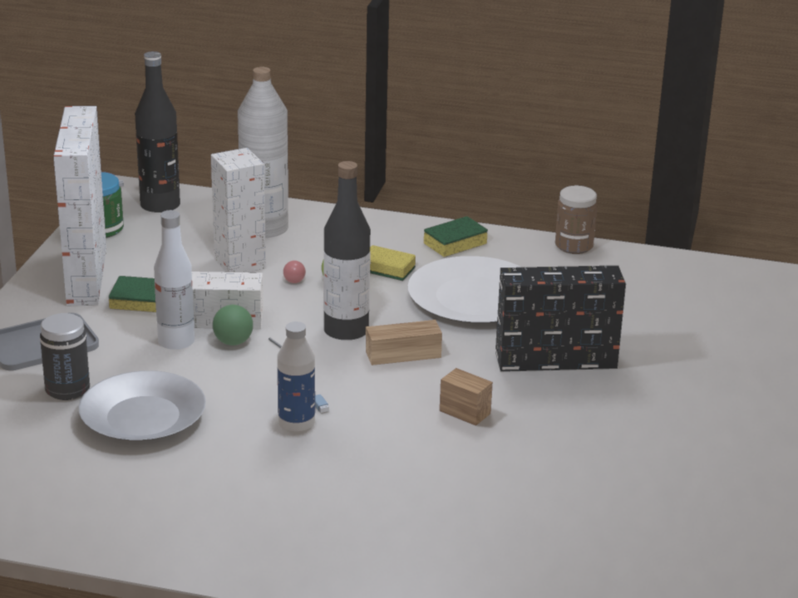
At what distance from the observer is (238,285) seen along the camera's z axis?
2.817 m

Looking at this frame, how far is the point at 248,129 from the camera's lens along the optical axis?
3.025m

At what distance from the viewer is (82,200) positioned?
2799 mm

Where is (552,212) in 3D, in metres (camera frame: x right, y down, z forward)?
(0.470, -0.266, 5.229)

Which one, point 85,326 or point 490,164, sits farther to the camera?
point 490,164

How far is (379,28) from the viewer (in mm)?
5006

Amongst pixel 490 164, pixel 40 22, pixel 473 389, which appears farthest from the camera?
pixel 40 22

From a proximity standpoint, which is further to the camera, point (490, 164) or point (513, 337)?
point (490, 164)

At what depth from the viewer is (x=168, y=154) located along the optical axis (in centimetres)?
315.4

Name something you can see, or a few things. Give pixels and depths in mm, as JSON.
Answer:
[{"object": "plate", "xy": [142, 404], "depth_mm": 2629}, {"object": "bottle", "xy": [347, 262], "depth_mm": 2745}]

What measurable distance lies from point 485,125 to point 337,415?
327.7 cm

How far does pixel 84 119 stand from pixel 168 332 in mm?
408

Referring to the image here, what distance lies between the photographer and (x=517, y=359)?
273.4cm

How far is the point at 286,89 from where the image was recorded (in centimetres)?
602.1

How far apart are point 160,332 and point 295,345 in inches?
13.59

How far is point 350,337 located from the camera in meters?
2.816

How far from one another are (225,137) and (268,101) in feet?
8.759

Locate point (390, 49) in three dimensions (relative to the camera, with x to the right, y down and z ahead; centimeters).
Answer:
(-3.3, -93.3, 637.6)
